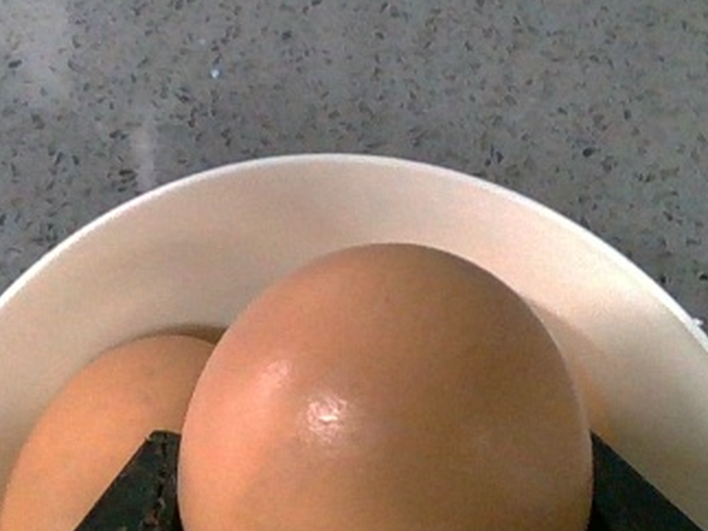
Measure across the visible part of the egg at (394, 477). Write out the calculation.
True size ≈ 3.9 cm
Edges: (180, 477), (590, 477)
Size in the image = 590 - 180 = 410 px
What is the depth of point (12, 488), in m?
0.121
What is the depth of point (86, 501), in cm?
11.5
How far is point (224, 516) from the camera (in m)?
0.079
